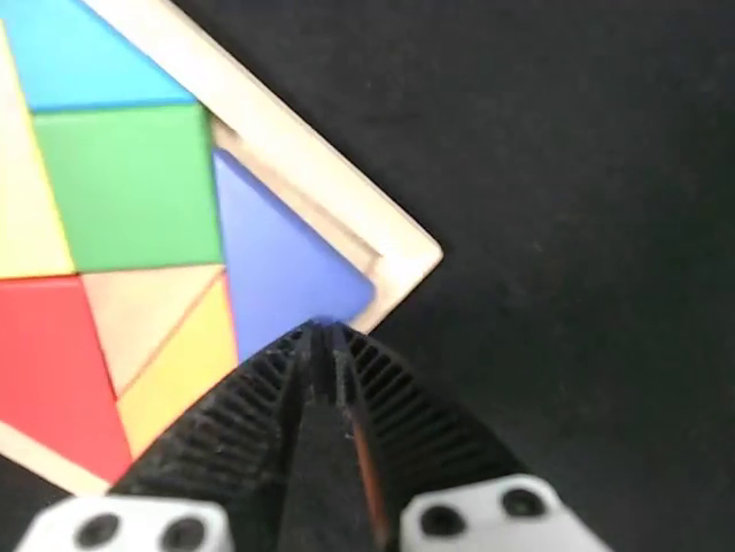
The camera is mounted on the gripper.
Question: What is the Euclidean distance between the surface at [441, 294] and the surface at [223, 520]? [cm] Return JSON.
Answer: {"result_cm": 7.8}

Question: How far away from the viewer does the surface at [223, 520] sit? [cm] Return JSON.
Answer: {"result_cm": 7.3}

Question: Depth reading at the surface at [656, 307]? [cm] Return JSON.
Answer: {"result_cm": 13.7}

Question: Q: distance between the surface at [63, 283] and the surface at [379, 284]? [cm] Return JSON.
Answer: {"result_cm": 7.7}

